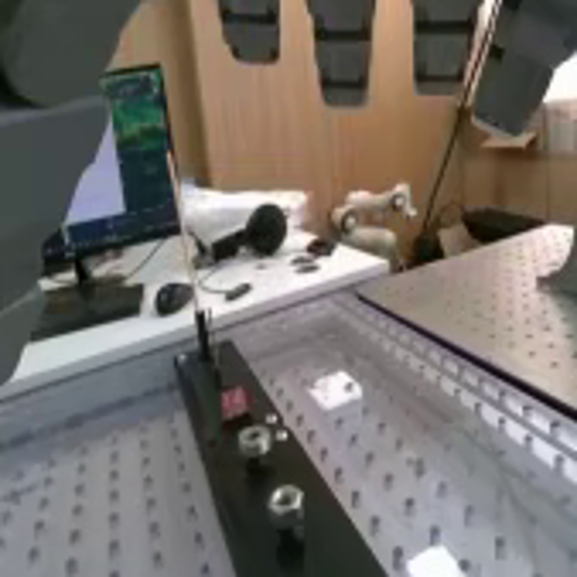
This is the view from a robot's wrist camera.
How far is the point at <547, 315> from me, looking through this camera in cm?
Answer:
47.5 cm
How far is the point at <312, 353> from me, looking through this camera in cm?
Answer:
49.9 cm
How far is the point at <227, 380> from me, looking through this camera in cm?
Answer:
46.0 cm
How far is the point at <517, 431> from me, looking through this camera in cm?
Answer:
32.4 cm
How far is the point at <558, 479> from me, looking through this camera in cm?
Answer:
28.0 cm
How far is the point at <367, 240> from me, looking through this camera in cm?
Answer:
275.9 cm
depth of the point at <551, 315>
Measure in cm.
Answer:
47.4 cm
